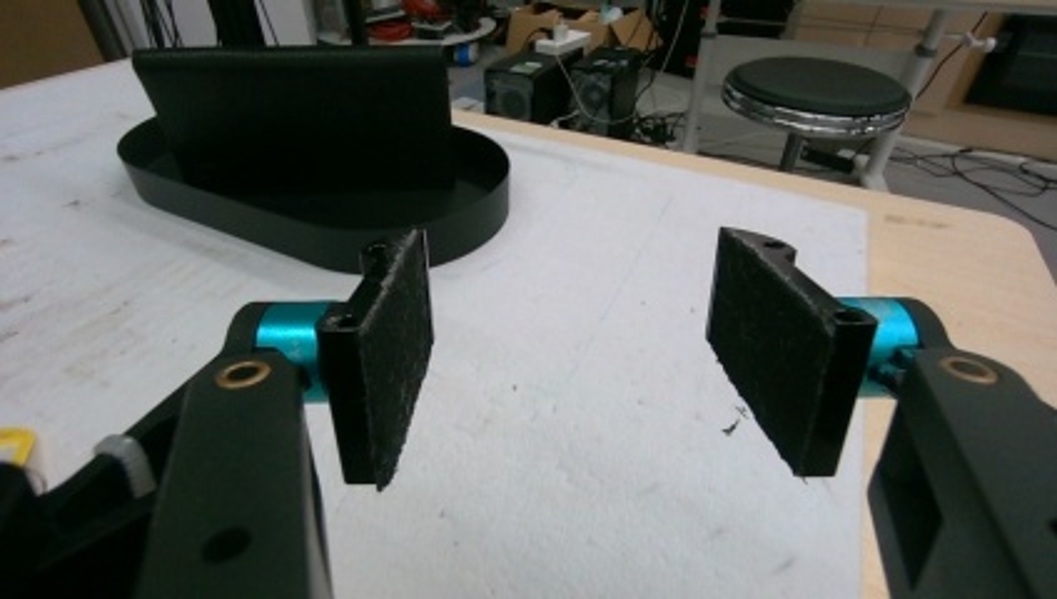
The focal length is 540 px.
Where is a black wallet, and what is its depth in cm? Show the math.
Location: (312, 118)
Opposite edges: (158, 121), (449, 121)
Apparent span = 449 − 158 = 291 px
Physical span ≈ 18.6 cm
Distance = focal length × physical span ÷ apparent span = 540 × 18.6 ÷ 291 = 34.5 cm
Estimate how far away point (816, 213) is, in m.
0.366
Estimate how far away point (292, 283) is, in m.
0.300
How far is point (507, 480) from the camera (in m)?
0.205
